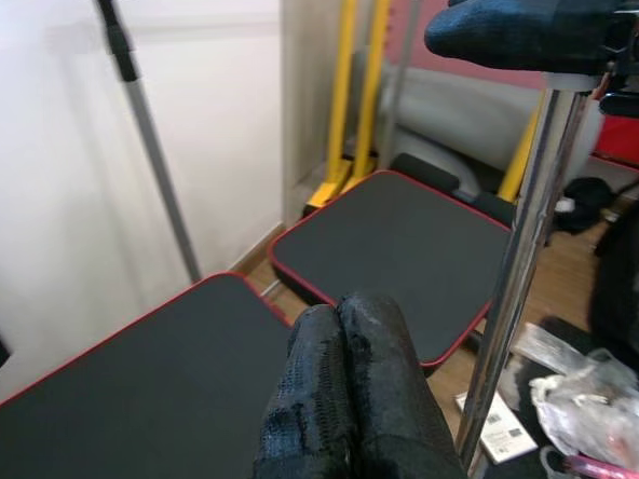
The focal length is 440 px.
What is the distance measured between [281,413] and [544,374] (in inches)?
46.06

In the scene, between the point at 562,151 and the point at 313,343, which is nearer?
the point at 313,343

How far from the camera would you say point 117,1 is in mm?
559

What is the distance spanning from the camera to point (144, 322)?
1.645 feet

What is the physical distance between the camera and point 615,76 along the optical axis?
178 millimetres

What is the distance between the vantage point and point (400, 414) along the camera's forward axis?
0.06 meters

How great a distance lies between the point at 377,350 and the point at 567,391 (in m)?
1.12

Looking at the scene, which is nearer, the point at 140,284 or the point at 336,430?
the point at 336,430

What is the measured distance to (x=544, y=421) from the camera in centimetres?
93.5

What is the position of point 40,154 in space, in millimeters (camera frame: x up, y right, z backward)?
(115, -380, -587)

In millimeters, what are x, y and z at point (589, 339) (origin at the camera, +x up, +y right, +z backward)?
(-269, 727, -1168)

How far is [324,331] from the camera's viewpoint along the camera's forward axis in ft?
0.27

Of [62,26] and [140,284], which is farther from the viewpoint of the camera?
[140,284]

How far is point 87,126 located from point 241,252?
0.56 meters

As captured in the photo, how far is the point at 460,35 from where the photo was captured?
0.616 feet

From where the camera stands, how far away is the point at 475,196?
82.5 cm

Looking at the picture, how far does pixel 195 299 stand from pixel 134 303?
406mm

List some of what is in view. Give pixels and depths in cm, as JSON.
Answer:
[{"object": "pole", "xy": [520, 275], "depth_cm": 25.6}]
